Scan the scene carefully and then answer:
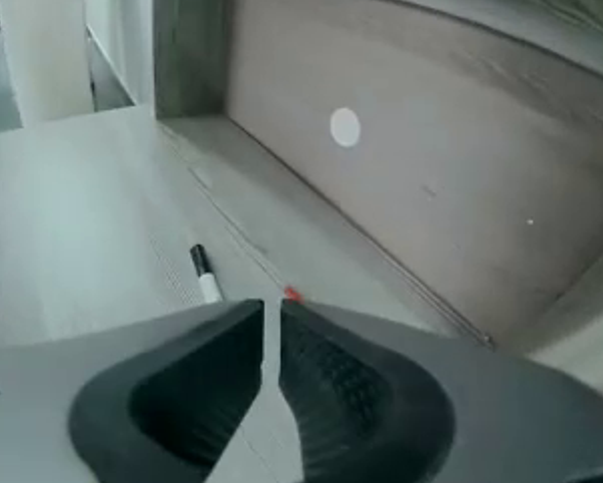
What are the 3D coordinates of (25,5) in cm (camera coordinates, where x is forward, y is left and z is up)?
(48.1, 81.7, 63.1)

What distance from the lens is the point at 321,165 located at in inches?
16.44

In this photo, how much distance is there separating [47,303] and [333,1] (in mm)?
447

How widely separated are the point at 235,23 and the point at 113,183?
332 millimetres

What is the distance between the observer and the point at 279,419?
0.785ft

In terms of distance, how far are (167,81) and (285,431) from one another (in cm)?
52.2

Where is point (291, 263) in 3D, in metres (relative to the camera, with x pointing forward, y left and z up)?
(0.346, 0.011, -0.025)

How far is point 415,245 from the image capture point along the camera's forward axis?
1.159ft

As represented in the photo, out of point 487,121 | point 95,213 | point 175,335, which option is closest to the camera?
point 175,335

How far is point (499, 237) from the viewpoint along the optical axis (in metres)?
0.27

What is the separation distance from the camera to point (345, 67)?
12.33 inches

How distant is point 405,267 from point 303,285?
133mm

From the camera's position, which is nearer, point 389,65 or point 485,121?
point 485,121

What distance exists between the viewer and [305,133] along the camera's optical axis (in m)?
0.41

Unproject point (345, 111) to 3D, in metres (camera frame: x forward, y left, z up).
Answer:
(0.345, -0.057, 0.158)

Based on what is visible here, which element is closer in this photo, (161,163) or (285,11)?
(285,11)

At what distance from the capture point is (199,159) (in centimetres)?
43.6

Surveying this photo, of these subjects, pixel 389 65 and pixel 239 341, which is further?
pixel 389 65

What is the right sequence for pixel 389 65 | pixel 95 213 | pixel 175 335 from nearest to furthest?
pixel 175 335 < pixel 389 65 < pixel 95 213

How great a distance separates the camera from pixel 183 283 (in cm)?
29.7

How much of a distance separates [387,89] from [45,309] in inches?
16.19

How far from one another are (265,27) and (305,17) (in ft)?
0.29

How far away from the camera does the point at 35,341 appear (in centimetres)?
21.5
